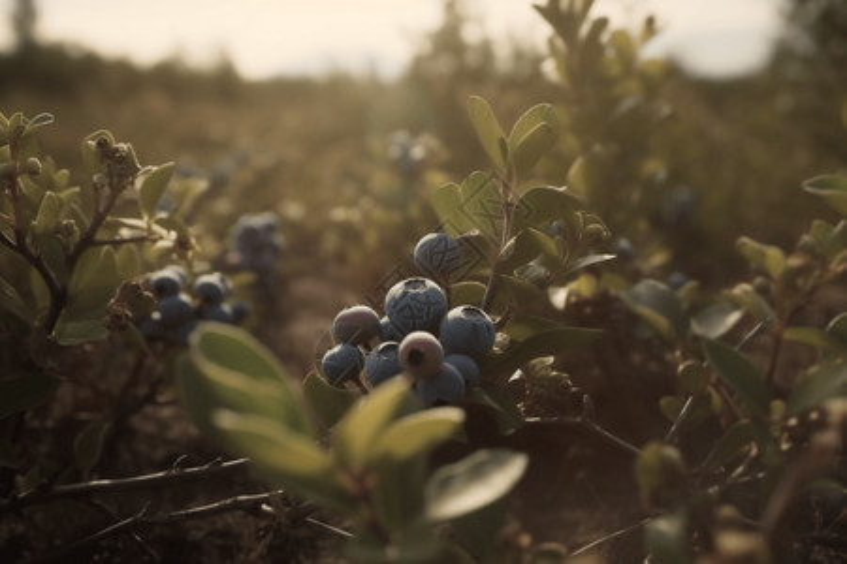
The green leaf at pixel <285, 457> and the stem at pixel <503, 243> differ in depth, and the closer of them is the green leaf.
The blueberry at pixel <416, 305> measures 12 mm across.
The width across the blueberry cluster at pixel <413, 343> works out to 34 mm.
